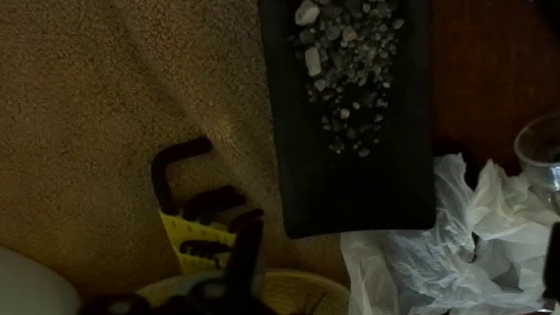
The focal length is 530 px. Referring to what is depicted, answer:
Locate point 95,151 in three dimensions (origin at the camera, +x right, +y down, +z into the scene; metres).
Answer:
(-0.128, -0.004, 0.373)

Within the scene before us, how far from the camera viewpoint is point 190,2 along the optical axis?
0.327 m

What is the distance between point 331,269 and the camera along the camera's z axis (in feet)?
1.280

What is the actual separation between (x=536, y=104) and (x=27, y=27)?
1.085ft

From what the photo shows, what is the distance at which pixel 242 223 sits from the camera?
0.380m

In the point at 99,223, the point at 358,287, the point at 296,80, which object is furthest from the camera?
the point at 99,223

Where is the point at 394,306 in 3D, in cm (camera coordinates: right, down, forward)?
(8.5, 11.1, 38.0)

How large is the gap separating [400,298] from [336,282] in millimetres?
51

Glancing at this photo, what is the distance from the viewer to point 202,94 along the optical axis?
34.3cm

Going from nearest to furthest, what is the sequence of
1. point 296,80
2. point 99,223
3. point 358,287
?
point 296,80, point 358,287, point 99,223

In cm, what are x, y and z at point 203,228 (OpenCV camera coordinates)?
(-5.5, 5.1, 37.6)

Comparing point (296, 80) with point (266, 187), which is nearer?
point (296, 80)

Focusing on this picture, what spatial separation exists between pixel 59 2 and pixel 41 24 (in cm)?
1.9

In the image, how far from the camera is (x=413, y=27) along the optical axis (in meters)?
0.312

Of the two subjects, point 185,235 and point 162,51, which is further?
point 185,235

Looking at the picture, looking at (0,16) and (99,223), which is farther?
(99,223)

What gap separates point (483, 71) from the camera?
33.7cm

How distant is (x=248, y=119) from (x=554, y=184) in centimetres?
19.9

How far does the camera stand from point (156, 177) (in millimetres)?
371

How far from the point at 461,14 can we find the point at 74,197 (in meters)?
0.294

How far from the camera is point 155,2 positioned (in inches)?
12.73

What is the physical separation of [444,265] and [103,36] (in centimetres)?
26.7

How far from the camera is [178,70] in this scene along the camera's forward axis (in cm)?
33.6
